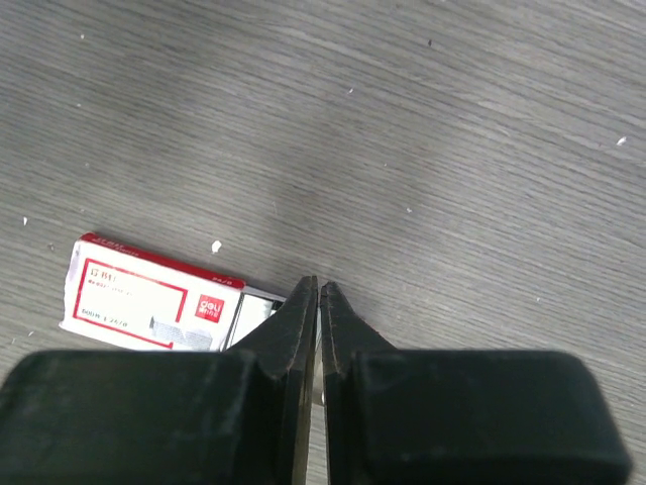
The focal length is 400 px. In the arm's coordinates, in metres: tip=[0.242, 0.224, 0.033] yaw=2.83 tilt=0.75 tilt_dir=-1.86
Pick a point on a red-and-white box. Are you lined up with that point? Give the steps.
Red-and-white box: pixel (135, 298)
Spot straight below the gripper: (318, 278)
Gap right in the image ≈ -0.073 m
Gap up in the image ≈ -0.007 m
Image right, in the arm's axes = (cos(yaw), sin(yaw)) = (cos(2.83), sin(2.83)) = (-0.952, 0.307)
Image up, in the arm's axes = (-sin(yaw), cos(yaw)) = (-0.307, -0.952)
Move = gap right × image right + gap up × image up = -0.073 × (-0.952, 0.307) + (-0.007) × (-0.307, -0.952) = (0.072, -0.016) m
New position = tip + move = (0.242, 0.224) + (0.072, -0.016) = (0.314, 0.208) m
Length of the move = √(0.072² + (-0.016)²) = 0.074 m
Lined up (within 0.02 m)? 0.074 ≥ 0.02, so no
